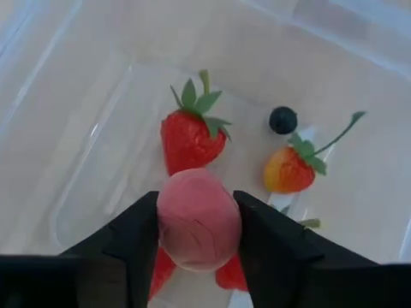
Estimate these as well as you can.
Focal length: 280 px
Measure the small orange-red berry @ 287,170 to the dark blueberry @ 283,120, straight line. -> 3.0 centimetres
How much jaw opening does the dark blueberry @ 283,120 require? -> 1.5 centimetres
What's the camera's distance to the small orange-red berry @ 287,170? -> 14.6 centimetres
